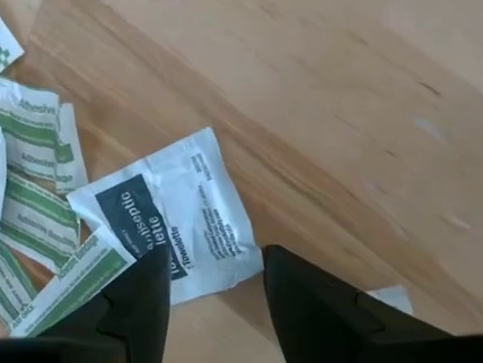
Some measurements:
The axial distance from the jaws to the white antiseptic packet at 170,223 is 1.2 cm.
The gripper-frame vertical offset from the gripper line to the white antiseptic packet at 170,223 comes out to 0.5 cm up.
With the gripper as reference, the white antiseptic packet at 170,223 sits to the left.
